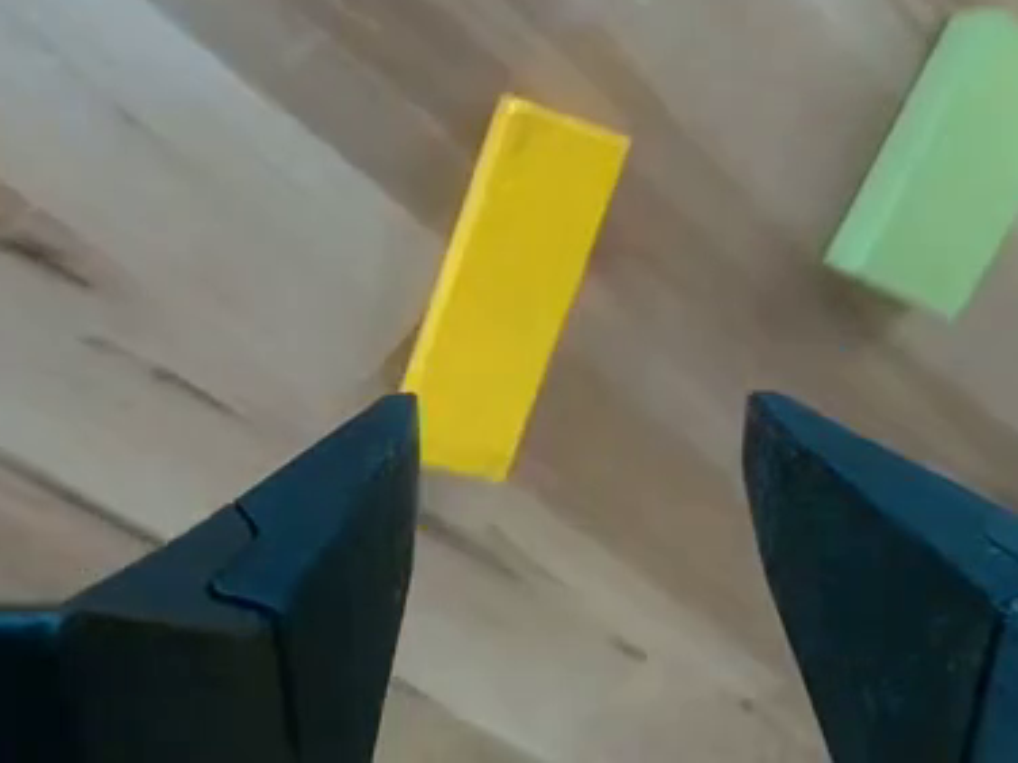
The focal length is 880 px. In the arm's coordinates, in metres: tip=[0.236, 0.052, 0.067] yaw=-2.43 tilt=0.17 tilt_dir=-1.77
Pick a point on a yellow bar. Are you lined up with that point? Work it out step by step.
Yellow bar: at (513, 288)
Where the gripper would land: (519, 285)
Gap right in the image ~ -0.001 m
Gap up in the image ~ 0.000 m
Image right, in the arm's axes = (cos(yaw), sin(yaw)) = (cos(-2.43), sin(-2.43)) = (-0.757, -0.653)
Image up, in the arm's axes = (-sin(yaw), cos(yaw)) = (0.653, -0.757)
Move = gap right * image right + gap up * image up = -0.001 * (-0.757, -0.653) + 0.000 * (0.653, -0.757) = (0.001, 0.001) m
New position = tip + move = (0.236, 0.052) + (0.001, 0.001) = (0.237, 0.053) m
Length of the move = sqrt(0.001**2 + 0.001**2) = 0.001 m
Lined up (within 0.02 m)? 0.001 < 0.02, so yes
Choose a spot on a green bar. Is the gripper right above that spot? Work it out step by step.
Green bar: at (962, 198)
Where the gripper would land: (519, 285)
Gap right in the image ~ 0.097 m
Gap up in the image ~ 0.015 m
Image right, in the arm's axes = (cos(yaw), sin(yaw)) = (cos(-2.43), sin(-2.43)) = (-0.757, -0.653)
Image up, in the arm's axes = (-sin(yaw), cos(yaw)) = (0.653, -0.757)
Move = gap right * image right + gap up * image up = 0.097 * (-0.757, -0.653) + 0.015 * (0.653, -0.757) = (-0.064, -0.075) m
New position = tip + move = (0.236, 0.052) + (-0.064, -0.075) = (0.172, -0.023) m
Length of the move = sqrt((-0.064)**2 + (-0.075)**2) = 0.099 m
Lined up (within 0.02 m)? 0.099 >= 0.02, so no
